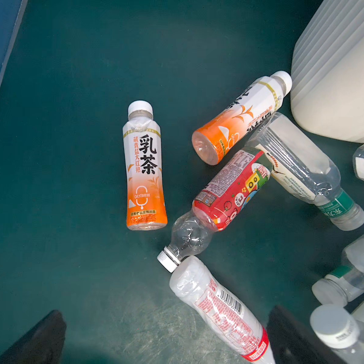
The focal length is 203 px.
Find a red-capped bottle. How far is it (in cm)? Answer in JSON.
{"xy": [220, 312], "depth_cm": 26.5}
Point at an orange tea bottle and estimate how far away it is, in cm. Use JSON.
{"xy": [144, 170], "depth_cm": 29.1}
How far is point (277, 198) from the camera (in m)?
0.350
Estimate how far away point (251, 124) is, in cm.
32.1
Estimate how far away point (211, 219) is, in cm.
28.2
